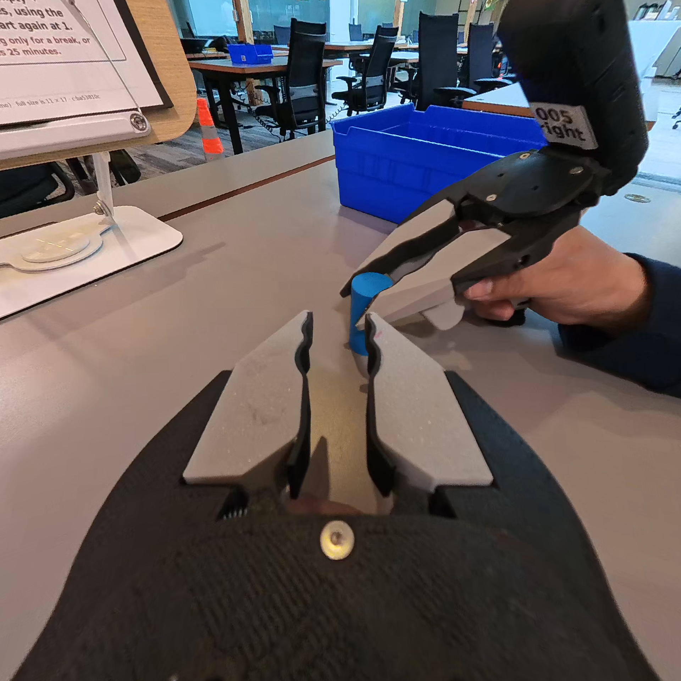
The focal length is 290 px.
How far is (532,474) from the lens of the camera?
0.212 ft

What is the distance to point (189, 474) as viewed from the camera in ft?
0.209

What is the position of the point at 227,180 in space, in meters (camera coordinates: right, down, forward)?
(-0.199, -0.282, 0.503)

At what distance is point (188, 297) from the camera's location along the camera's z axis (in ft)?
0.925

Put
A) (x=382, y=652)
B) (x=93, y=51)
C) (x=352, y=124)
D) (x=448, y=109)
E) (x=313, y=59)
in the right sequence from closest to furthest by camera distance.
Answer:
(x=382, y=652)
(x=93, y=51)
(x=352, y=124)
(x=448, y=109)
(x=313, y=59)

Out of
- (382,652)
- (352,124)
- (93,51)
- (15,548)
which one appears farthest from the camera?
(352,124)

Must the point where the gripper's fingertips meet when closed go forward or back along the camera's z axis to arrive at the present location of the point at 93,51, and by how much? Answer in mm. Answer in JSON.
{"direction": "forward", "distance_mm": 70}

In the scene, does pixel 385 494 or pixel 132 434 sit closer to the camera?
pixel 385 494

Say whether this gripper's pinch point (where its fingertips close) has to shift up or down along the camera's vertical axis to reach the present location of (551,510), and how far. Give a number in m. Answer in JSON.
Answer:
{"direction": "down", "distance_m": 0.049}

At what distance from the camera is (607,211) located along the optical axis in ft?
1.433

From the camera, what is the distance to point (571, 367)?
9.01 inches

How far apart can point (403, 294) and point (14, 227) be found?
0.518 metres

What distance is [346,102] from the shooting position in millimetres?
3378

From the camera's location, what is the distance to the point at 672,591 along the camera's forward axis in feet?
0.447

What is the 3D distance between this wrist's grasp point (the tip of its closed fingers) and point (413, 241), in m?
0.090

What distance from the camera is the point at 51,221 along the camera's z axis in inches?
15.19

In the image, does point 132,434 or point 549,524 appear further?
point 132,434

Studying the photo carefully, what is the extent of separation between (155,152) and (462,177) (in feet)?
13.586

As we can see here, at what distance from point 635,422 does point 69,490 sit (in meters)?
0.360

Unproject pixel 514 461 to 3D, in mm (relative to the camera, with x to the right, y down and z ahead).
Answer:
(41, 28, 67)

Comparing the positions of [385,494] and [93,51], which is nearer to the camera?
[385,494]

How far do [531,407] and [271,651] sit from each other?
0.219 m

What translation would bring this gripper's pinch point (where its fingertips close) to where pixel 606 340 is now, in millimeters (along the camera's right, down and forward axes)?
(215, 14, 77)

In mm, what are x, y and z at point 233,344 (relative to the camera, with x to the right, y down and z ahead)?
(-90, 3, 240)

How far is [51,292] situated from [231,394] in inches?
12.59

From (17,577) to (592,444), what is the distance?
0.325 metres

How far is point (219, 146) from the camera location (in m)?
1.596
